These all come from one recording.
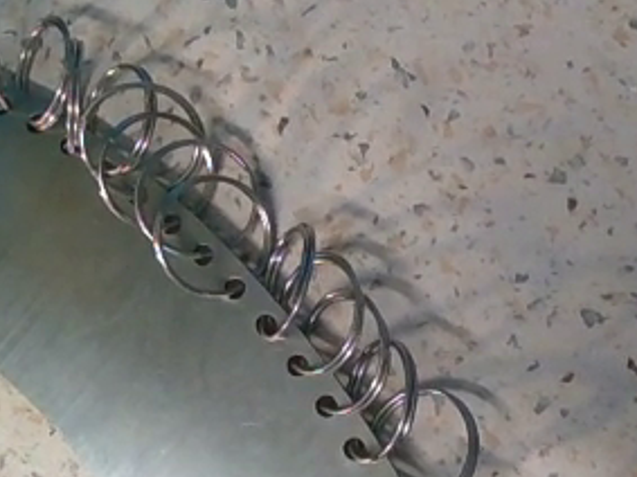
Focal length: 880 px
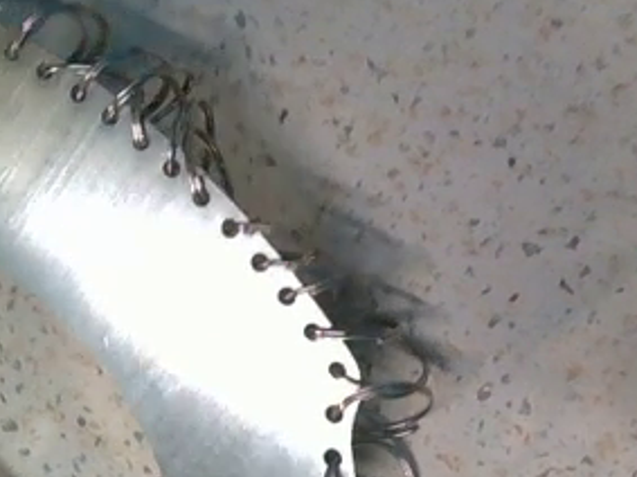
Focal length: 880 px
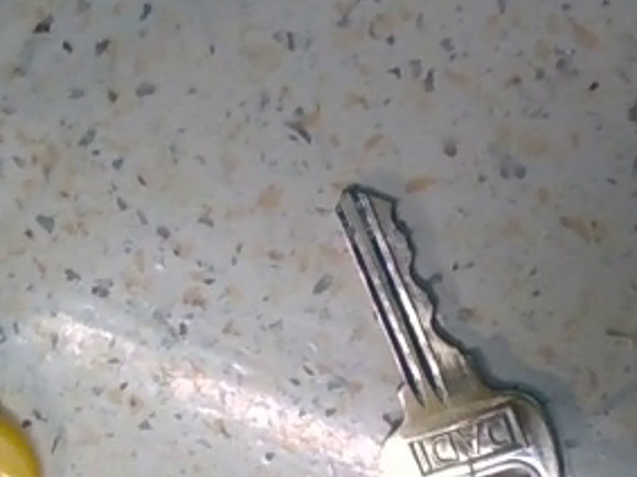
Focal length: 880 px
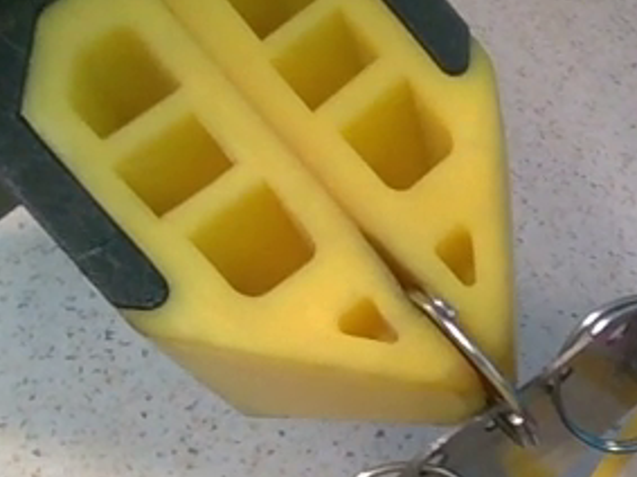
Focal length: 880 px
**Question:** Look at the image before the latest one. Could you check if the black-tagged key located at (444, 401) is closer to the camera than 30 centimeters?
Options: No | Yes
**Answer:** Yes

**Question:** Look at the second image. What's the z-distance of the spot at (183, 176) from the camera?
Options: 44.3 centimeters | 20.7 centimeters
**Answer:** 20.7 centimeters

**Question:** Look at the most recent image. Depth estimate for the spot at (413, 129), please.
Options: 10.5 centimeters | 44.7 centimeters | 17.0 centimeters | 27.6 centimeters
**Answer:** 10.5 centimeters

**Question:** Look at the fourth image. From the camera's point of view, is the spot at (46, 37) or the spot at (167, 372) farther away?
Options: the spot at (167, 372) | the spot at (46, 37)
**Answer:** the spot at (167, 372)

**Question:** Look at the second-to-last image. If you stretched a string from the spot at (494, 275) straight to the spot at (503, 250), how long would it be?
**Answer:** 0.4 centimeters

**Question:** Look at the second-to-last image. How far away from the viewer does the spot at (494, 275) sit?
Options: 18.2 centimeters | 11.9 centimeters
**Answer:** 11.9 centimeters

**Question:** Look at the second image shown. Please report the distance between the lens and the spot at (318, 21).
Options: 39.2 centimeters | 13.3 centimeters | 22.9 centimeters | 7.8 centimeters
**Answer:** 22.9 centimeters

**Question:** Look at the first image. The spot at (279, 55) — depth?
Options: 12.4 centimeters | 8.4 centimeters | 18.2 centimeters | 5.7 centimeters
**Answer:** 18.2 centimeters

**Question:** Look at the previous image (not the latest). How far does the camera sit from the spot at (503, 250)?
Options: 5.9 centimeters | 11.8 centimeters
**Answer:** 11.8 centimeters

